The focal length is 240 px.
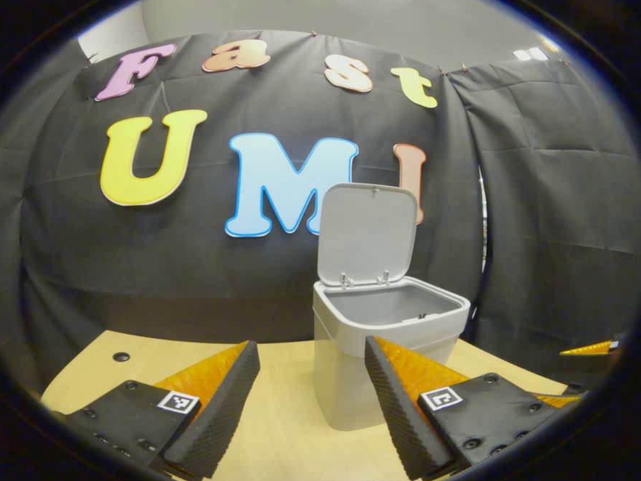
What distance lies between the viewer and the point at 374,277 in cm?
45.4

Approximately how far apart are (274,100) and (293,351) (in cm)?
88.4

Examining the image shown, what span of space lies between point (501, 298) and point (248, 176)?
104.2cm

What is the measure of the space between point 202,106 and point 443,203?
3.105 feet

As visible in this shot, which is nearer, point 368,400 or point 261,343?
point 368,400

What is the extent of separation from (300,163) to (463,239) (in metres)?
0.732

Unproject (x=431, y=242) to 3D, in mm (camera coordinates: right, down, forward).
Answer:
(430, 9, 827)

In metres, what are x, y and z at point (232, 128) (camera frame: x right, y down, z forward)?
(-0.250, -0.371, 0.563)

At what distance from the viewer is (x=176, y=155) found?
51.7 centimetres

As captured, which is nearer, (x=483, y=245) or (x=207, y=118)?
(x=207, y=118)

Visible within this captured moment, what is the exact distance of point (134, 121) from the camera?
0.445 meters

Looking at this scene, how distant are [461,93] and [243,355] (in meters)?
1.532

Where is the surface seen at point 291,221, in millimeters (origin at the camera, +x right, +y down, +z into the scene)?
(-80, -60, 637)

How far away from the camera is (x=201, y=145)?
21.17 inches

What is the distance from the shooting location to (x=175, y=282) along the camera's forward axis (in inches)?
21.82

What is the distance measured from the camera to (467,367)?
459mm

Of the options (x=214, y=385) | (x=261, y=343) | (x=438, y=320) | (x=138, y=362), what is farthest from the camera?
(x=261, y=343)

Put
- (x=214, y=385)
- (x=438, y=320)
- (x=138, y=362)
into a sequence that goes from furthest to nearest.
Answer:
1. (x=138, y=362)
2. (x=438, y=320)
3. (x=214, y=385)

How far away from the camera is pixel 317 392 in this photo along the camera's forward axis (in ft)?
1.310

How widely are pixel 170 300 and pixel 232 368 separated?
61.5cm

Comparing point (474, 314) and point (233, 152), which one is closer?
point (233, 152)

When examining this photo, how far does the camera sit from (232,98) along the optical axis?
551 mm

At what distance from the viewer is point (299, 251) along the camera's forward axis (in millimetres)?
658
